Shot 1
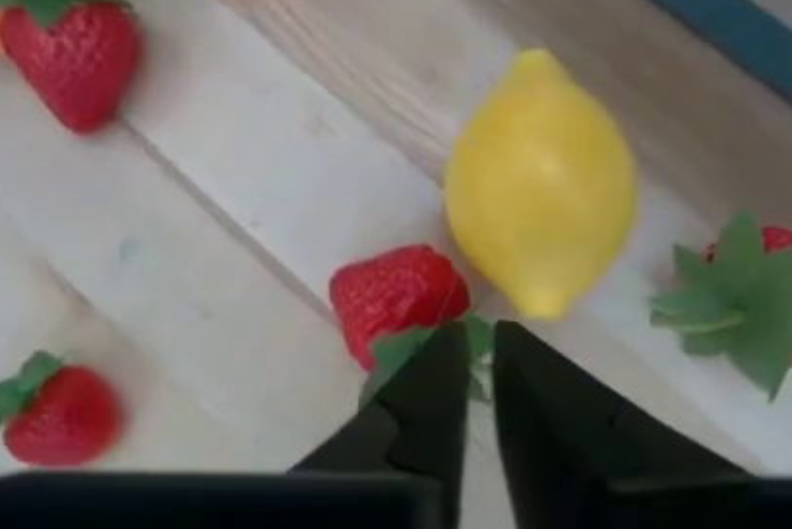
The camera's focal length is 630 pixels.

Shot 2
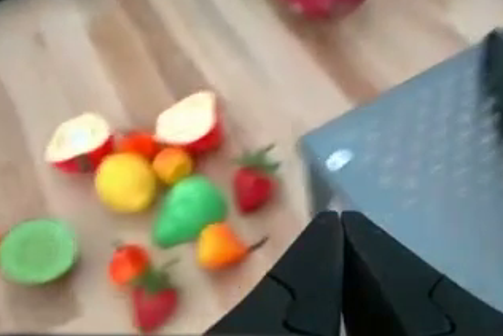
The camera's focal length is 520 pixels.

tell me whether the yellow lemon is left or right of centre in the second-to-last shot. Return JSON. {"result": "right"}
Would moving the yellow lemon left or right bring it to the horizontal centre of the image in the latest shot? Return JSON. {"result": "right"}
